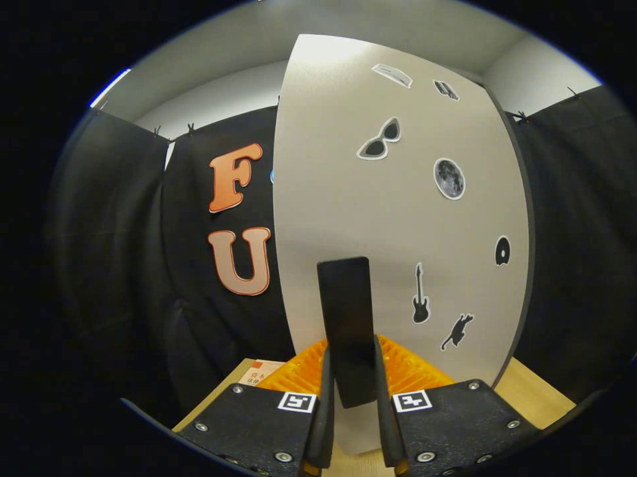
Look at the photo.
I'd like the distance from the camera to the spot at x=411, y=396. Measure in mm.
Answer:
About 56mm.
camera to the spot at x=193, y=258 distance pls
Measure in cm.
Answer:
Roughly 83.8cm.
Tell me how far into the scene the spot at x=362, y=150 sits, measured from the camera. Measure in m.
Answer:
0.149m or so.
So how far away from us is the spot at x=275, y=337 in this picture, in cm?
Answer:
Its depth is about 77.0cm.
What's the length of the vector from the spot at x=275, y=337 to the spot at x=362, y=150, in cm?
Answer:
The distance is about 83.8cm.
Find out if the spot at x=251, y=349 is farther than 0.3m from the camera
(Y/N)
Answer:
Y
